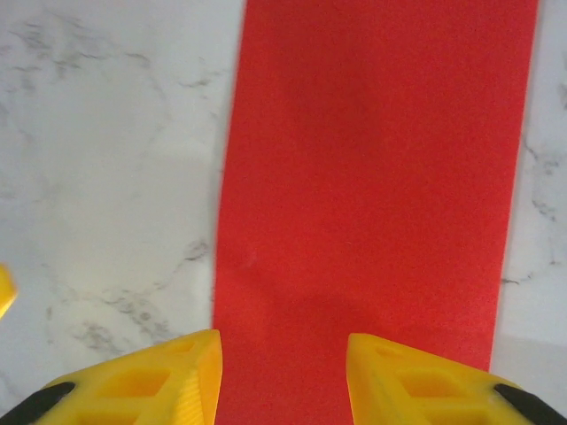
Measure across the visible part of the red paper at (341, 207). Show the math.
Physical span ~ 9.8 cm
Opposite edges: (223, 192), (506, 229)
Apparent span = sqrt((506 - 223)**2 + (229 - 192)**2) = 285 px
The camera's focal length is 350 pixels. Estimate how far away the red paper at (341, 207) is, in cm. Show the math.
Depth = focal length * physical span / apparent span = 350 * 9.8 / 285 = 12.0 cm
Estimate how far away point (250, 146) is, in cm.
13.5
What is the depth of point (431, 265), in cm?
10.4
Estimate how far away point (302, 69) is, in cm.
12.5
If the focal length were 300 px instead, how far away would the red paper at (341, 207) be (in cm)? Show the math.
Depth = focal length * physical span / apparent span = 300 * 9.8 / 285 = 10.3 cm
